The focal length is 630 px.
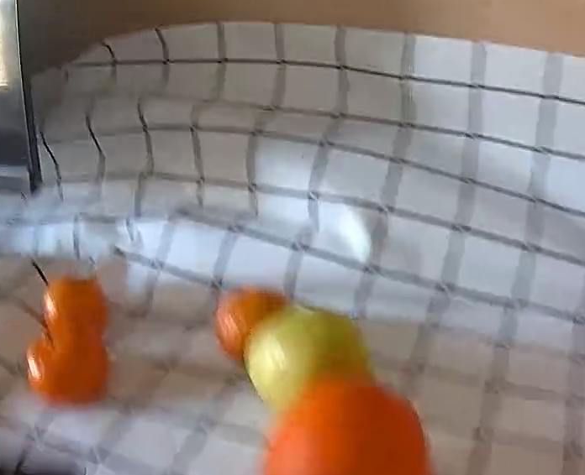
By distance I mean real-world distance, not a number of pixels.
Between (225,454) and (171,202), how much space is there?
207 mm

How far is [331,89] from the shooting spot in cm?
43.9

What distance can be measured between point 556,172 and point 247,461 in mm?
271

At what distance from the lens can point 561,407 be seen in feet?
1.027

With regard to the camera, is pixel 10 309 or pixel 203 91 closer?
pixel 10 309

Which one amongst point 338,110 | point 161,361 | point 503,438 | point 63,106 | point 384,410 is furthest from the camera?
point 63,106

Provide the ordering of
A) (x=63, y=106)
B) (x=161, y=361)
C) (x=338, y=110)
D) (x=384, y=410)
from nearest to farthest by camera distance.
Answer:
(x=384, y=410) < (x=161, y=361) < (x=338, y=110) < (x=63, y=106)

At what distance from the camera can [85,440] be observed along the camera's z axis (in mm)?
319

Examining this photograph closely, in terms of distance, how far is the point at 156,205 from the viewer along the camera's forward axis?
17.87 inches

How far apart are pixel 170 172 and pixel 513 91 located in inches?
9.65

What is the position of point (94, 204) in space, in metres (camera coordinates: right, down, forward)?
(-0.154, -0.030, 0.472)

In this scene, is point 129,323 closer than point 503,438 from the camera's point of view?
No

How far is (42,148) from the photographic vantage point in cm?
49.0

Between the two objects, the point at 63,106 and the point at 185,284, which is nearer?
the point at 185,284

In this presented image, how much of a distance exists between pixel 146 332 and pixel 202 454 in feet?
0.377

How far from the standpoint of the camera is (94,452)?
31.0 centimetres

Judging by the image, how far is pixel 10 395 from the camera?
35.3cm

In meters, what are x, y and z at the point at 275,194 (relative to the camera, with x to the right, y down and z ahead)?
(-0.012, -0.029, 0.414)

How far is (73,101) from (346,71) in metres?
0.217

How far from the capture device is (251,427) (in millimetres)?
319

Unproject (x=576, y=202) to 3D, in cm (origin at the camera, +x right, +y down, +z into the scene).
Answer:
(18.9, -3.0, 39.3)

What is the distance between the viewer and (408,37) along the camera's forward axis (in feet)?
1.308

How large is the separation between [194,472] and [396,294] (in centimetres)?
16.9
